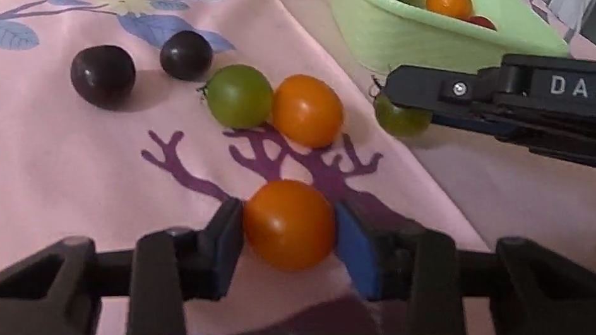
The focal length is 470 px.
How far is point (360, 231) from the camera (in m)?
0.119
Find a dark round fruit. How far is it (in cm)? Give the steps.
Location: (187, 55)
Edge pixels: (170, 76), (202, 36)
Size in pixels = √((202 − 170)² + (76 − 36)²) = 51 px
Actual size ≈ 2.5 cm
Distance from the camera = focal length × actual size / size in pixels = 470 × 2.5 / 51 = 23.0 cm
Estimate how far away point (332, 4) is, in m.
0.340
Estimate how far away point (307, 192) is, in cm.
14.4
